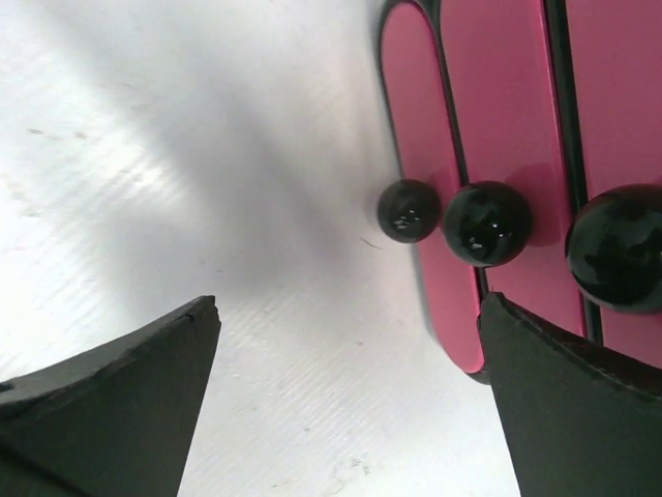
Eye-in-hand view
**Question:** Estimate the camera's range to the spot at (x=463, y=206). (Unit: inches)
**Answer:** 6 inches

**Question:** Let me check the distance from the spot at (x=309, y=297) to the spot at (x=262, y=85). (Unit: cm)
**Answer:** 11 centimetres

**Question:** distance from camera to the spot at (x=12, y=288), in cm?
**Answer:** 20 centimetres

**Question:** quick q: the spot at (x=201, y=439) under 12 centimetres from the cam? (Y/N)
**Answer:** N

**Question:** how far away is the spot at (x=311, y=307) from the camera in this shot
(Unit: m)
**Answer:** 0.24 metres

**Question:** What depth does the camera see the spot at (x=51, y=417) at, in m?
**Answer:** 0.07 metres

